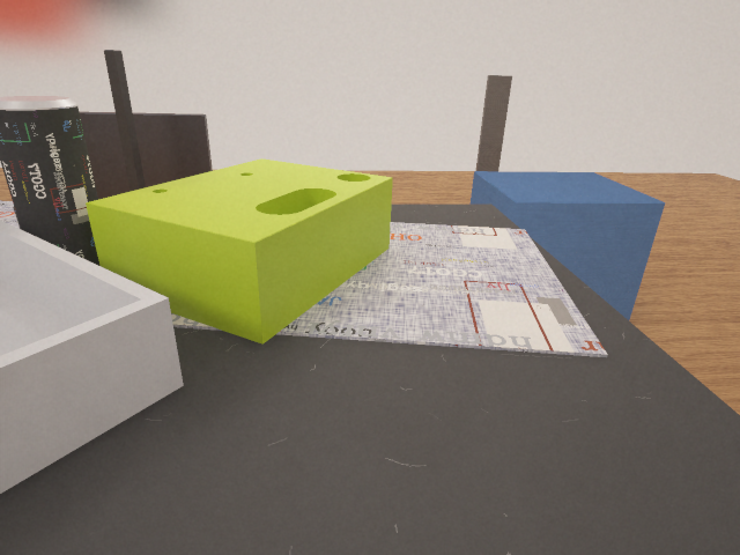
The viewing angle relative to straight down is 65 deg.
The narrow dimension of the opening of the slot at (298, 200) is 4 cm.
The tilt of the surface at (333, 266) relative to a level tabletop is 90 deg.
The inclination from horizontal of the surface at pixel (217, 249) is 90 deg.
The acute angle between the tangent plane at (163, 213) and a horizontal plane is 0 deg.
